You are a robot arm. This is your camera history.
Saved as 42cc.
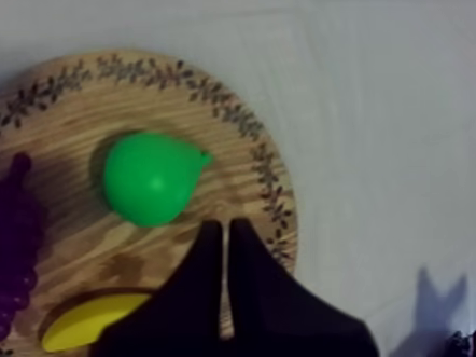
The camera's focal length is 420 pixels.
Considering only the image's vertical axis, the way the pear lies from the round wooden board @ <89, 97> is down.
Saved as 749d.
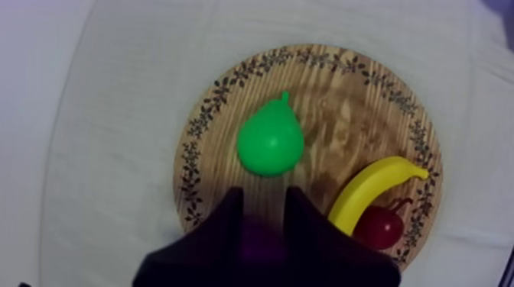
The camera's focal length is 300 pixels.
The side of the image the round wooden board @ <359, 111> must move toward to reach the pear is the left.
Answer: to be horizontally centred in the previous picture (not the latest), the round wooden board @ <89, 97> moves right.
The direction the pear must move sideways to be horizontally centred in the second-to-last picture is right.
